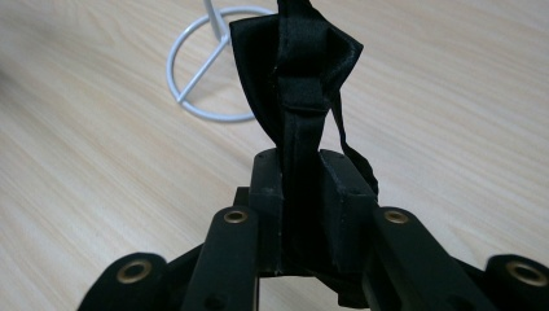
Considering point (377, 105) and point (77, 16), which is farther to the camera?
point (77, 16)

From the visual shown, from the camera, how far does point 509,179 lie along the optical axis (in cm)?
21.6

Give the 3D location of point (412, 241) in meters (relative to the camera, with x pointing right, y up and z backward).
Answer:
(0.030, -0.019, -0.062)

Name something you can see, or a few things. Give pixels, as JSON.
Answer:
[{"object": "black bow tie", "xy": [298, 71]}]

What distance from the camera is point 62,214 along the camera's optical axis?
9.13 inches

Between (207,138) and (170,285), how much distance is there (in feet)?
0.641

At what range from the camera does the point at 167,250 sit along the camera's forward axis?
0.704 feet

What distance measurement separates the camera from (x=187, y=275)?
6.6cm

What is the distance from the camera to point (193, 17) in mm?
305

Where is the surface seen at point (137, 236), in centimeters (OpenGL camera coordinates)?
(-10.7, -6.4, -22.1)

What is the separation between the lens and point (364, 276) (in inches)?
2.85

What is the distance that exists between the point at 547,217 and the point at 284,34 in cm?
24.5

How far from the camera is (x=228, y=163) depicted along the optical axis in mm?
238

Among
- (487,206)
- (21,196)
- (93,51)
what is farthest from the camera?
(93,51)

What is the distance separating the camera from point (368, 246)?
2.86 inches

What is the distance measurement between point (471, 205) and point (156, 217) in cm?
24.4

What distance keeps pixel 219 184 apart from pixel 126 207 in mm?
79

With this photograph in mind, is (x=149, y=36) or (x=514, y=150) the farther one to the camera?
(x=149, y=36)
